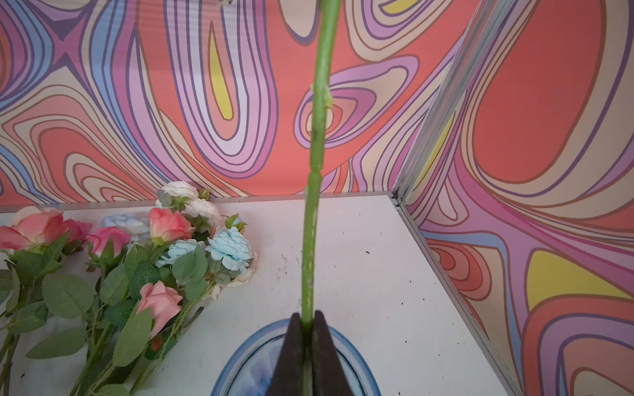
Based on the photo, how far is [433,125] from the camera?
19.73 inches

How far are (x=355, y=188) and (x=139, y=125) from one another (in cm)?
51.2

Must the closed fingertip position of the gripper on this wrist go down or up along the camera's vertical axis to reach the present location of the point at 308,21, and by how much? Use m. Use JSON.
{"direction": "up", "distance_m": 0.327}

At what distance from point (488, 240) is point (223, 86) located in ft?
1.835

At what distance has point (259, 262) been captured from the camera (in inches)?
16.83

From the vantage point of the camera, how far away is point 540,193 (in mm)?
330

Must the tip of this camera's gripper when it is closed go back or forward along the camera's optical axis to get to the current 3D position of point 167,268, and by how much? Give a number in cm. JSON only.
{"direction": "forward", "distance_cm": 23.1}

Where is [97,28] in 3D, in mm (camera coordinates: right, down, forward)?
(-312, -241, 335)

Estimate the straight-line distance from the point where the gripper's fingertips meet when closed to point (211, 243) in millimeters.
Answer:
268

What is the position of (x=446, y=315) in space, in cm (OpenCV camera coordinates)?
(25.3, 19.6, 39.3)

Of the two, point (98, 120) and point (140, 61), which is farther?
point (98, 120)

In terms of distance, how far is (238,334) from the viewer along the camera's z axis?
33.8cm

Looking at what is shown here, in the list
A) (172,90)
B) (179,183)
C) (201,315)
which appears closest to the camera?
(201,315)

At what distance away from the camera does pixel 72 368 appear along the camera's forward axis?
0.962ft

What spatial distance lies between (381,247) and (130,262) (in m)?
0.452

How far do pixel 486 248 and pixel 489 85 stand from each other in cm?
28.0

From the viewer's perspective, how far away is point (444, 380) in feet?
1.069

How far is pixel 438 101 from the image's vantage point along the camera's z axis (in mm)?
479

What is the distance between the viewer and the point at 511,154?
366mm

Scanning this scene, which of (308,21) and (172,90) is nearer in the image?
(308,21)

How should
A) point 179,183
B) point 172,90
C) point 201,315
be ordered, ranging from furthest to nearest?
point 179,183 > point 172,90 > point 201,315

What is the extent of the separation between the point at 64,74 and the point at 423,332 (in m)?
0.716

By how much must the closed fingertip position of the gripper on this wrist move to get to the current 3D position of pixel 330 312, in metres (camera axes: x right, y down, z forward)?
(0.045, 0.132, 0.281)

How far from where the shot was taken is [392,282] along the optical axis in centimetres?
42.5

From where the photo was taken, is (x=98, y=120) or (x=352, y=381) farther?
(x=98, y=120)

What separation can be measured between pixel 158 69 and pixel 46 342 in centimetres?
39.6

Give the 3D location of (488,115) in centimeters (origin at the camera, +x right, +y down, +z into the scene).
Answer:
(33.6, -14.0, 40.3)
